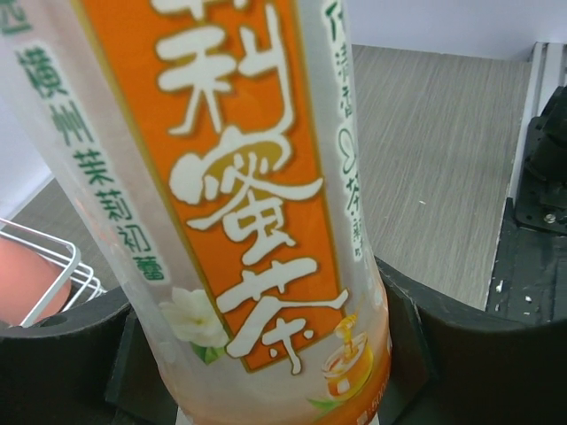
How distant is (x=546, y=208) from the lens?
0.42 meters

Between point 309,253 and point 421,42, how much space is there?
0.76 m

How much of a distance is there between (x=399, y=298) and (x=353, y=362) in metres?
0.02

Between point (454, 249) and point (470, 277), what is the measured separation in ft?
0.13

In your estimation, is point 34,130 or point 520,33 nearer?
point 34,130

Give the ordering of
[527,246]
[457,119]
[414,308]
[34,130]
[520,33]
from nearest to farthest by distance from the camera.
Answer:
[34,130], [414,308], [527,246], [457,119], [520,33]

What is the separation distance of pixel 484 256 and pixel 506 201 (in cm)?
9.2

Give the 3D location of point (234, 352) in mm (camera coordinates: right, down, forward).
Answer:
(-10, 27, 68)

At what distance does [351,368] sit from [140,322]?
0.159 feet

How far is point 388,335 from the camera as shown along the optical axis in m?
0.09

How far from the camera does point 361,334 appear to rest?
0.243 feet

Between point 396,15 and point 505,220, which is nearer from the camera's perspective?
point 505,220

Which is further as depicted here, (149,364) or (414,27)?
(414,27)

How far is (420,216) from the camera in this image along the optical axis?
0.45 meters

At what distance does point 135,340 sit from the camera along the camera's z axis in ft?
0.25

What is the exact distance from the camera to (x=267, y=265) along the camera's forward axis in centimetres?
6.0

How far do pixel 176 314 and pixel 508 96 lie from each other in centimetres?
65.8

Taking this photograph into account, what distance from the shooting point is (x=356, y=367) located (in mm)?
76

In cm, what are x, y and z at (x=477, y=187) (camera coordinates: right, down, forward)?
(26.0, -3.7, 46.6)

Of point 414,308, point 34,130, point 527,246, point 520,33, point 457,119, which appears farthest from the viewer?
point 520,33

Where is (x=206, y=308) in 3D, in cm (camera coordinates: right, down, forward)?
(-1.4, 1.7, 6.3)

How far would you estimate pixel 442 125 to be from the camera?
0.54 metres

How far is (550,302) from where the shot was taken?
1.197 ft
